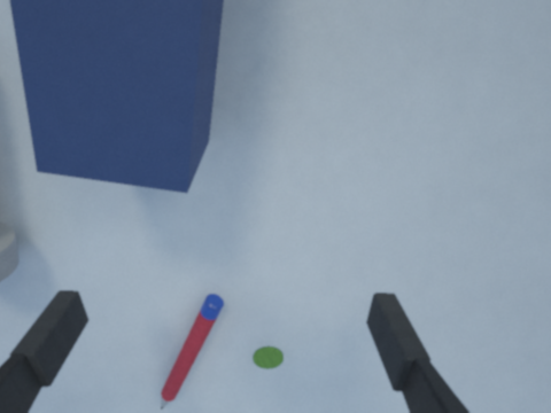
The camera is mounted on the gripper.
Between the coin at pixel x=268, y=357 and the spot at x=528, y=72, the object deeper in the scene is the coin at pixel x=268, y=357.
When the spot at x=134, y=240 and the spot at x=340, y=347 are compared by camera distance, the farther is the spot at x=340, y=347.
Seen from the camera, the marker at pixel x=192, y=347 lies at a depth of 0.182 m.
